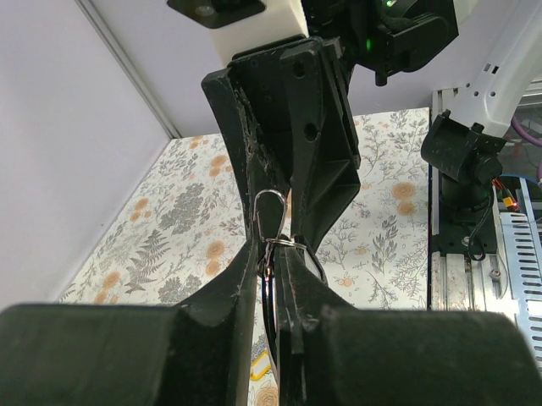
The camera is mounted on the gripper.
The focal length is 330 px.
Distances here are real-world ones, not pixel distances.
(1) How far is it from pixel (x=145, y=154) over to pixel (x=401, y=85)? A rough figure will do. Answer in a sentence.
Solution: Taking depth into account, pixel (x=145, y=154) and pixel (x=401, y=85) are 697 millimeters apart.
(2) Depth to pixel (x=194, y=350), please. A rough figure will do. Answer in a sentence.
Solution: Looking through the camera, pixel (x=194, y=350) is about 34 millimeters away.
(3) If I'm looking through this camera, how far away is pixel (x=142, y=125)? A rough figure will do. Answer in a sentence.
Solution: The z-distance from the camera to pixel (x=142, y=125) is 931 millimeters.
(4) So how far is pixel (x=80, y=293) from pixel (x=142, y=125)? A rough figure will do. Answer in a sentence.
Solution: distance from pixel (x=80, y=293) to pixel (x=142, y=125) is roughly 486 millimeters
(5) Let me know the depth of pixel (x=80, y=293). A rough figure will do. Answer in a sentence.
Solution: From the lens, pixel (x=80, y=293) is about 677 millimeters away.
